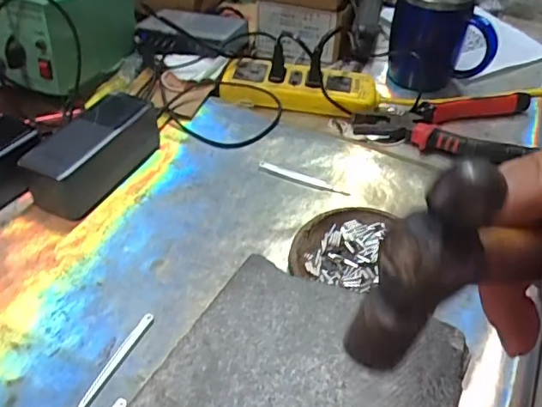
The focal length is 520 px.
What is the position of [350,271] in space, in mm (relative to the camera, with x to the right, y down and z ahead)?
(63, 54, 408)

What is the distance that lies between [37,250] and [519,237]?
0.382m

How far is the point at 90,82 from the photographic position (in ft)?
1.982

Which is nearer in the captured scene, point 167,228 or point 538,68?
point 167,228

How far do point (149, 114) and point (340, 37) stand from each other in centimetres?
24.3

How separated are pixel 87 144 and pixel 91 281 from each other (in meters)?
0.120

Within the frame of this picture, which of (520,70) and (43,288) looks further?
(520,70)

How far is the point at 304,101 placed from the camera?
1.907 ft

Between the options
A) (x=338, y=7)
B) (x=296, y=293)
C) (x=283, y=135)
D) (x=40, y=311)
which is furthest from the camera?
(x=338, y=7)

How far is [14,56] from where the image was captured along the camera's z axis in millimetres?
525

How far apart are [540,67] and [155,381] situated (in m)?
0.638

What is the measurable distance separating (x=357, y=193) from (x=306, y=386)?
222mm

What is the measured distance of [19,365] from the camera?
0.352 metres

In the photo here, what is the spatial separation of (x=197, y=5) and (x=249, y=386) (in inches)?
21.00

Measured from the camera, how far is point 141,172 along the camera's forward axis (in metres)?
0.498

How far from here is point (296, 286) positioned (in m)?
0.335

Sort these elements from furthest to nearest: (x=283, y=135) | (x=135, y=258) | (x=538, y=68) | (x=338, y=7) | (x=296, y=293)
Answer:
(x=538, y=68) → (x=338, y=7) → (x=283, y=135) → (x=135, y=258) → (x=296, y=293)

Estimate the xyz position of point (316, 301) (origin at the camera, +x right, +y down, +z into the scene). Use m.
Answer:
(0.029, 0.062, 0.327)

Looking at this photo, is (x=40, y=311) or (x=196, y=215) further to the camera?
(x=196, y=215)

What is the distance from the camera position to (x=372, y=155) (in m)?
0.521

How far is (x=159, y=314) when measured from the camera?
0.384 metres

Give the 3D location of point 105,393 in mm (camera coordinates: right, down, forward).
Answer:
(-108, 124, 337)

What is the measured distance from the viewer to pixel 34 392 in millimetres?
338
